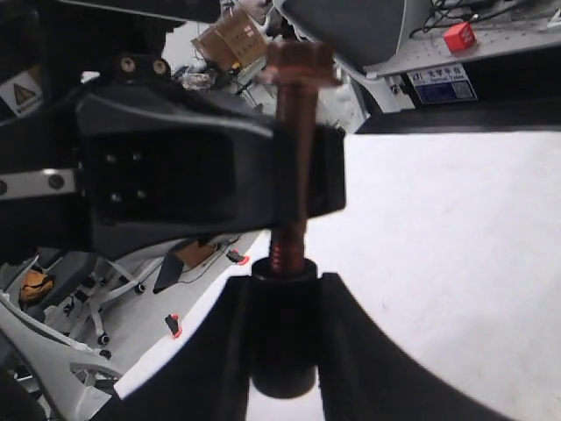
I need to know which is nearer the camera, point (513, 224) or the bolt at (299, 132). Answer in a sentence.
From the camera's viewpoint, the closer of point (513, 224) and the bolt at (299, 132) is the bolt at (299, 132).
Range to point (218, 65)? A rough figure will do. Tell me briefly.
Measured from the camera, point (218, 65) is 221cm away.
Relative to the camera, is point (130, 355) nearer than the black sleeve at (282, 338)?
No
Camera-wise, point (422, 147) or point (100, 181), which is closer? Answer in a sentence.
Weighing point (422, 147) against point (100, 181) for camera distance, the nearer is point (100, 181).
